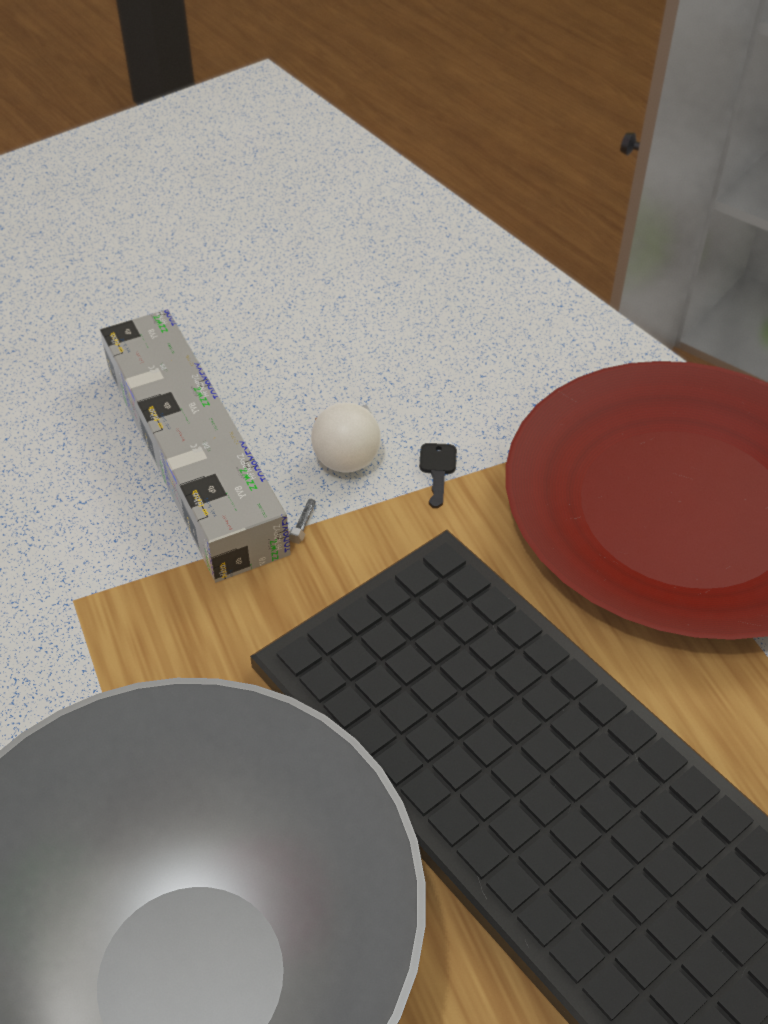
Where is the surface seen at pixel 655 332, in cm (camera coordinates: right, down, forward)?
(42.9, -28.3, 186.8)

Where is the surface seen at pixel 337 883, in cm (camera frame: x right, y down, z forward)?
(-2.0, 15.6, 49.7)

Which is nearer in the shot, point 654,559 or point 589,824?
point 589,824

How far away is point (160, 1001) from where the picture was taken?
1.586ft

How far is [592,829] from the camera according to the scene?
52.0 cm

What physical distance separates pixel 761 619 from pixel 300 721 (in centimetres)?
25.0

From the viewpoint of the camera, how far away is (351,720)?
55.6 centimetres

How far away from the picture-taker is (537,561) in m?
0.64

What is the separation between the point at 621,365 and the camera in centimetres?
71.4

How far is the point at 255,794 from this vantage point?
51.7 cm

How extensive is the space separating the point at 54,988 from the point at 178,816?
0.276 feet

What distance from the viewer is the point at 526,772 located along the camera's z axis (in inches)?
21.19

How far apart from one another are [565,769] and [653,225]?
1171mm

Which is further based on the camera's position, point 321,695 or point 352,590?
point 352,590

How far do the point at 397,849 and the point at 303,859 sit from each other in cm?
6.3

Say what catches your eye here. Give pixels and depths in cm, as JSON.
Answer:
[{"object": "bolt", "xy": [302, 522], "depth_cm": 65.0}, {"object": "key", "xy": [437, 467], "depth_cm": 68.2}]

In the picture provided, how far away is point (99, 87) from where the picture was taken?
2.64 meters
